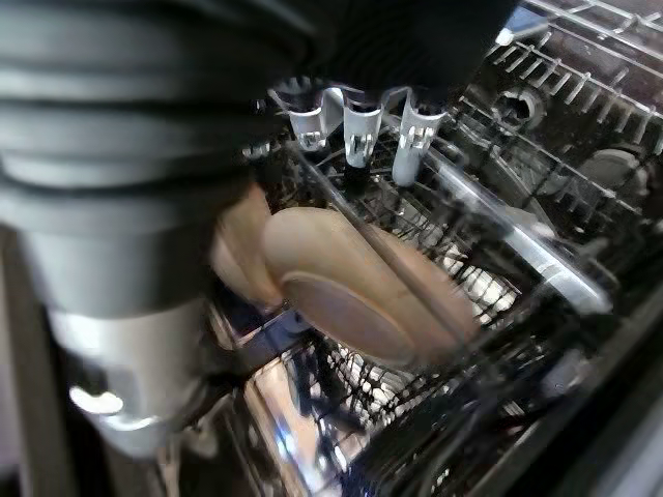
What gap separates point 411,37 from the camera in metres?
0.05

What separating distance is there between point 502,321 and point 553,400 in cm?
5.4

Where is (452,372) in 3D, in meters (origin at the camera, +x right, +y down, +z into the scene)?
(0.055, 0.043, 0.134)

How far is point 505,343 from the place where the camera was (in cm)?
13.4

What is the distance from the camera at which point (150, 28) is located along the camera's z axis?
34 millimetres

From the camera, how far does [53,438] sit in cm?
6.4

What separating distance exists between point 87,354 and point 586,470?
4.63 inches

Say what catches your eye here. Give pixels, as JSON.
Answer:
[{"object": "wire dishwasher rack", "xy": [518, 258]}]

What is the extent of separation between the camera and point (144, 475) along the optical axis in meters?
0.08

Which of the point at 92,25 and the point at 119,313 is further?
the point at 119,313

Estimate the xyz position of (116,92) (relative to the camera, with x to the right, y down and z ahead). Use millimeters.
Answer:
(-23, -20, 37)

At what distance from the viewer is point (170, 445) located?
157 millimetres

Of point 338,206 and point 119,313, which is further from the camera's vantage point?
point 338,206

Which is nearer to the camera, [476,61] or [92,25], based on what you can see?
[92,25]

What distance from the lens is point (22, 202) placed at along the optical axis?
0.141 ft

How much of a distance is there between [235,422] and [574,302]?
171 mm

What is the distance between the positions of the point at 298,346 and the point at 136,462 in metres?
0.08

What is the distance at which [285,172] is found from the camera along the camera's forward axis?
136 mm
